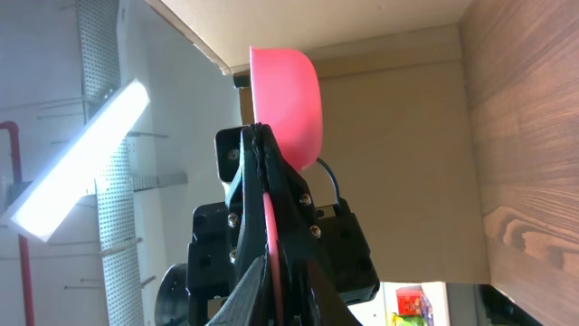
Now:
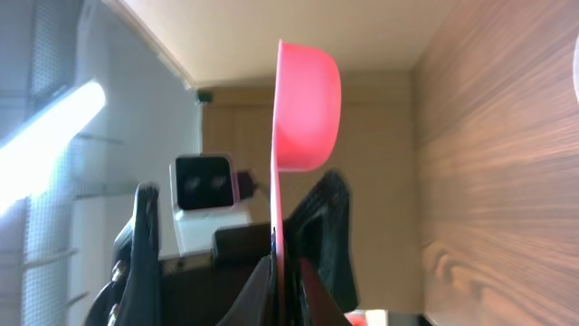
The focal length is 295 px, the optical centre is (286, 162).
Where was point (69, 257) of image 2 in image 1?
[136, 245]
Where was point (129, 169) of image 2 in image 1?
[178, 161]
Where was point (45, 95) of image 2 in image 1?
[98, 98]
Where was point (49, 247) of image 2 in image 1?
[119, 237]
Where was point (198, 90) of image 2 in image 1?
[234, 75]
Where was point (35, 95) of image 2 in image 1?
[89, 100]
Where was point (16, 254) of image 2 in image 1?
[93, 244]
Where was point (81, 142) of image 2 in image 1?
[132, 140]
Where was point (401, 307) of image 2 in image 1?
[463, 278]
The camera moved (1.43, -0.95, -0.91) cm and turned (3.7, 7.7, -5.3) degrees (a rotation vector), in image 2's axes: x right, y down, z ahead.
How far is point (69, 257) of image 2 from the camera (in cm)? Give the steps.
In image 1: (136, 245)
Lens distortion: small
With the camera's turn undone = (136, 245) rotated by (-3.7, -7.7, 5.3) degrees = (69, 256)
Parallax in y = 256 - 257 = -1 px, too small to triangulate
Estimated depth ≈ 219.0 cm
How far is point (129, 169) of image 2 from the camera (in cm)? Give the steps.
In image 1: (178, 161)
Lens distortion: small
With the camera's turn undone = (178, 161) rotated by (-3.7, -7.7, 5.3) degrees = (130, 168)
Parallax in x = 130 - 129 = 1 px, too small to triangulate
Estimated depth ≈ 262.9 cm
